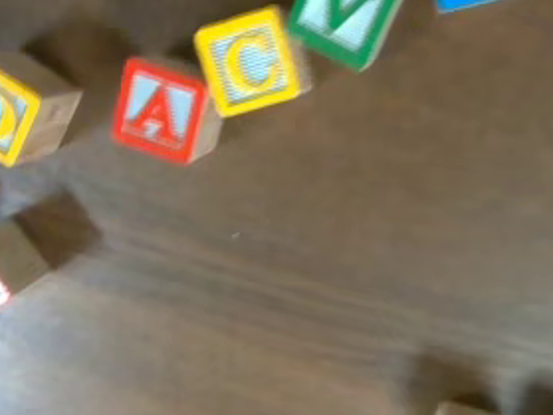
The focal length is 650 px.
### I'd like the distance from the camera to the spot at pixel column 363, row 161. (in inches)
roughly 10.1 inches

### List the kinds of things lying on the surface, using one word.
Blocks

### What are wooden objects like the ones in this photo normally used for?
They are normally used by young children for stacking, building and learning letters.

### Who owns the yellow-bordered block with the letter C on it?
I can't tell from the photo who owns it.

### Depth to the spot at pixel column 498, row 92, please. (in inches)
roughly 9.4 inches

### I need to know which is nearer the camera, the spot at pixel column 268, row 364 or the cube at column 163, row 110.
the cube at column 163, row 110

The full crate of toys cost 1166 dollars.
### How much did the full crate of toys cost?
The full crate of toys cost 1166 dollars.

